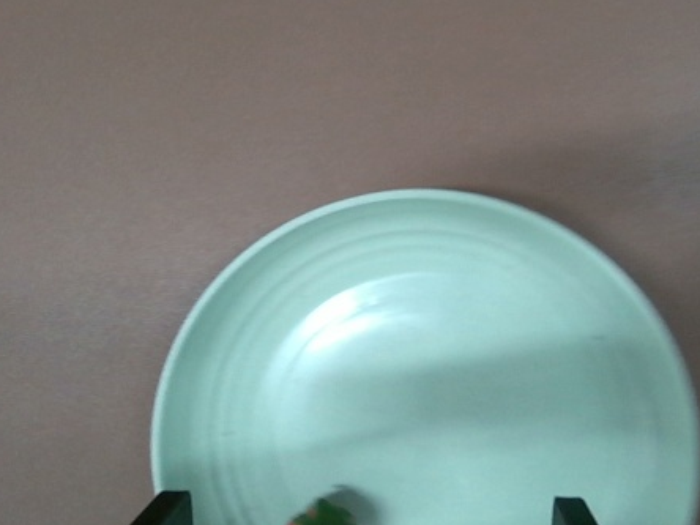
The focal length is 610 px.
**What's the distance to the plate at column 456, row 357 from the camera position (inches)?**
9.2

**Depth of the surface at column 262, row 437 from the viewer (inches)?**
9.6

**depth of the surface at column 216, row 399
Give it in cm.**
24.0

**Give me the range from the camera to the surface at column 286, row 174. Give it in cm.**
24.6

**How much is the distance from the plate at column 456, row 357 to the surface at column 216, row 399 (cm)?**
9.4

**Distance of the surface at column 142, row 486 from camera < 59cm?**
yes

